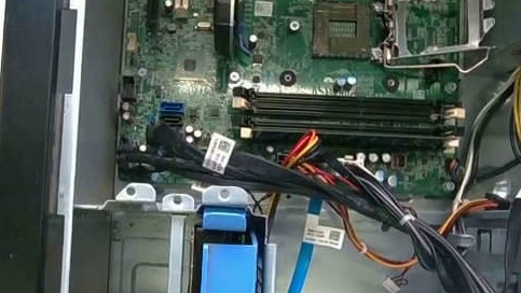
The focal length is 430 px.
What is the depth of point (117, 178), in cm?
30.6
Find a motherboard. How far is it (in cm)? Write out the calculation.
Position in the image: (258, 33)
Endpoints: (123, 57), (459, 66)
Apparent size = √((459 − 123)² + (66 − 57)²) = 336 px
Real size ≈ 23.6 cm
Depth = focal length × real size ÷ apparent size = 430 × 23.6 ÷ 336 = 30.2 cm
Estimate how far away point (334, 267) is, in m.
0.320
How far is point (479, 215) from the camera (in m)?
0.271
